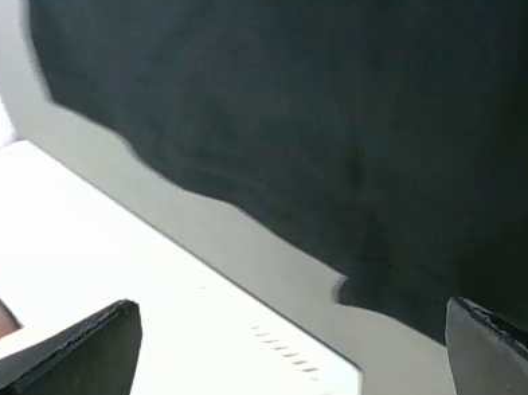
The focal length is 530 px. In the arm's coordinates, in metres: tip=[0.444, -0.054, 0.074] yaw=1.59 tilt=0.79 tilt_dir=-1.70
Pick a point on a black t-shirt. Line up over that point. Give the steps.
Black t-shirt: at (387, 97)
Where the gripper would land: (391, 233)
Error right in the image ≈ -0.008 m
Error up in the image ≈ 0.046 m
Image right, in the arm's axes = (cos(yaw), sin(yaw)) = (cos(1.59), sin(1.59)) = (-0.019, 1.000)
Image up, in the arm's axes = (-sin(yaw), cos(yaw)) = (-1.000, -0.019)
Move = error right × image right + error up × image up = -0.008 × (-0.019, 1.000) + 0.046 × (-1.000, -0.019) = (-0.046, -0.009) m
New position = tip + move = (0.444, -0.054) + (-0.046, -0.009) = (0.398, -0.063) m
Length of the move = √((-0.046)² + (-0.009)²) = 0.047 m
Lined up before moving (within 0.02 m)? 0.047 ≥ 0.02, so no
